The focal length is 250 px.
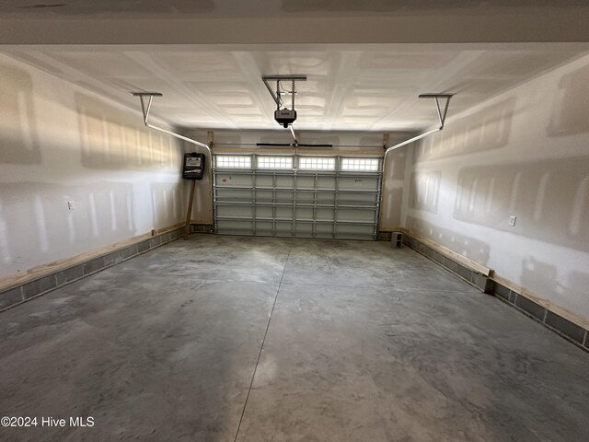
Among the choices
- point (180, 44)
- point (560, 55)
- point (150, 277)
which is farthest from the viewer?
point (150, 277)

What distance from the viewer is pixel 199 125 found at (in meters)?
6.11

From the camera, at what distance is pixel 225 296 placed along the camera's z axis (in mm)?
3150

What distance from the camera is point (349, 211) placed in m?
6.84

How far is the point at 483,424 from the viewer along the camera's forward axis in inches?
59.3

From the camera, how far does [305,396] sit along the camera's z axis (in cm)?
168

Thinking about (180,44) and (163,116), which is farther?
(163,116)

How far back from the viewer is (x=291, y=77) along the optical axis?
2980mm

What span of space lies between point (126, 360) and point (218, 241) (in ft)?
14.2

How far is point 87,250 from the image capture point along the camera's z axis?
3.72 m

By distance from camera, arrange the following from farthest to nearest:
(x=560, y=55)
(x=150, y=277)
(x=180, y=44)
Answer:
(x=150, y=277)
(x=560, y=55)
(x=180, y=44)

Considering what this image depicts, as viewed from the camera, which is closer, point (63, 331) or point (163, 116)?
point (63, 331)

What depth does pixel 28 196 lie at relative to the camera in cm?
288

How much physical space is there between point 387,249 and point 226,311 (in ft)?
14.2

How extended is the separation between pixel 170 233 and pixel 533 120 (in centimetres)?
679

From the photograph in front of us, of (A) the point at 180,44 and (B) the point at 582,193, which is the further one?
(B) the point at 582,193

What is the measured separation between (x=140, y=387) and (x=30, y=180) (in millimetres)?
2851

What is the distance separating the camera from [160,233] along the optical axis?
18.4 ft

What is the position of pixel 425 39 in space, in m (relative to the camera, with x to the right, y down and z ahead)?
(0.80, -1.10, 1.50)

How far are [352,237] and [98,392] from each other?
19.9ft

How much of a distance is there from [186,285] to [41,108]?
278cm

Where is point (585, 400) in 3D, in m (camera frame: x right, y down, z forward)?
(2.03, 1.25, 1.72)

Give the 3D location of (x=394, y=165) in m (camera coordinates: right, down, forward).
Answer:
(2.67, -1.49, 6.60)
